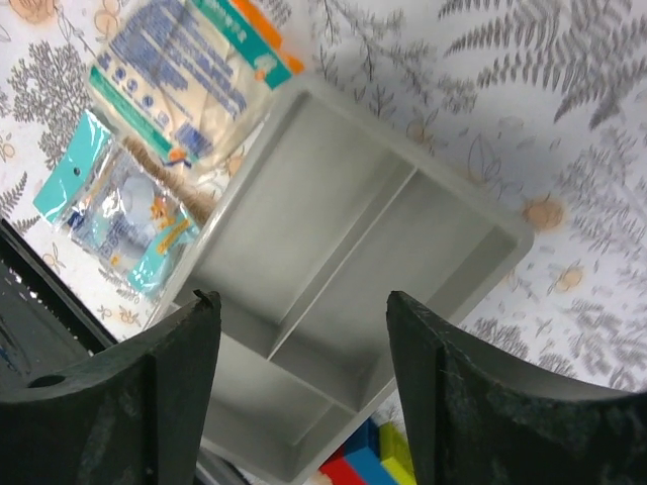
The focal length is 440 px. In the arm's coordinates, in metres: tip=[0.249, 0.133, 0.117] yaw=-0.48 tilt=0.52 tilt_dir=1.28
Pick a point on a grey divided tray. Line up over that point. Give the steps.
Grey divided tray: pixel (347, 221)
Going straight down, the gripper lands at: (326, 208)
Offset right in the picture ≈ 0.012 m
Offset up in the picture ≈ -0.008 m
Picture right, in the arm's axes = (cos(yaw), sin(yaw)) = (cos(-0.48), sin(-0.48)) = (0.887, -0.462)
Picture up, in the arm's axes = (-sin(yaw), cos(yaw)) = (0.462, 0.887)
Move = offset right * picture right + offset up * picture up = 0.012 * (0.887, -0.462) + (-0.008) * (0.462, 0.887) = (0.007, -0.013) m
Target = tip + move = (0.249, 0.133) + (0.007, -0.013) = (0.256, 0.120) m
Length of the move = sqrt(0.007^2 + (-0.013)^2) = 0.015 m
Lined up to begin with (within 0.02 m)? 0.015 < 0.02, so yes
